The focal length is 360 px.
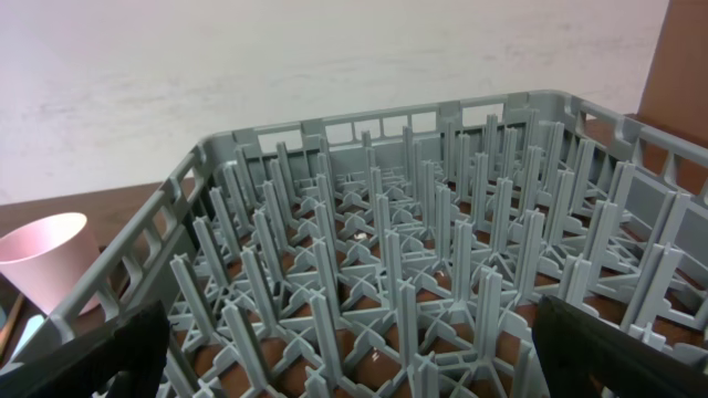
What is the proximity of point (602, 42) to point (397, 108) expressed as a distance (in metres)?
0.372

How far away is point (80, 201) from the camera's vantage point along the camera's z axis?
0.596m

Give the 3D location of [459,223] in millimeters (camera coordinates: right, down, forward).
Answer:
(80, 19, 263)

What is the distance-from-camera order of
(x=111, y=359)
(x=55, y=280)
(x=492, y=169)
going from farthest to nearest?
(x=492, y=169) → (x=55, y=280) → (x=111, y=359)

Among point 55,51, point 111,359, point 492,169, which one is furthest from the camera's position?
point 55,51

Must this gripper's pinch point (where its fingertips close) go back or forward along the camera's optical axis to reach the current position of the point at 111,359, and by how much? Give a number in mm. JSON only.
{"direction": "back", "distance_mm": 26}

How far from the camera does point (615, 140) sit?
373mm

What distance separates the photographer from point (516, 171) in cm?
45.1

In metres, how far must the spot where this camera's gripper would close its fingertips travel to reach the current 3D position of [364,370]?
0.192

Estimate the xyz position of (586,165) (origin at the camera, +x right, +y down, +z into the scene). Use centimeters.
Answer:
(26.0, -3.5, 39.2)

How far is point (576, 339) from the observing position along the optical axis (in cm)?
7.2

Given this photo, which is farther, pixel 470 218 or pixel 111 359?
pixel 470 218

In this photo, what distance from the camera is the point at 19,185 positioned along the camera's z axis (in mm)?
602

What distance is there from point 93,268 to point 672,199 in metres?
0.438

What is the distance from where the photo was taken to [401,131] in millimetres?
523

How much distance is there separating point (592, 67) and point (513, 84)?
0.435 feet

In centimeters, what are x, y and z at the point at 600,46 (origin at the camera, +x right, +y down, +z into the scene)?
(40.1, -24.2, 57.1)

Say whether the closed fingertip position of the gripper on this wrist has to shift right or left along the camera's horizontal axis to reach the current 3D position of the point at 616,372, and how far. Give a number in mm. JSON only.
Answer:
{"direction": "right", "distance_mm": 47}

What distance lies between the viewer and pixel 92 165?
23.40 inches

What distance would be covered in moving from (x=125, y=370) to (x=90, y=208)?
61.9 centimetres

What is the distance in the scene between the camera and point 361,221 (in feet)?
1.336

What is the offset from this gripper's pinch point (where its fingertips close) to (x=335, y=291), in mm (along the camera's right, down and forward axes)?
(-12, 45, 211)

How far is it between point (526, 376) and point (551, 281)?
120mm

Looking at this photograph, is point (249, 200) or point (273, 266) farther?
point (249, 200)

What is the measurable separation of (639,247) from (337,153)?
0.350 metres

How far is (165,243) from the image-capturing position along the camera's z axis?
0.340 metres

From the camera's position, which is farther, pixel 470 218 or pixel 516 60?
pixel 516 60
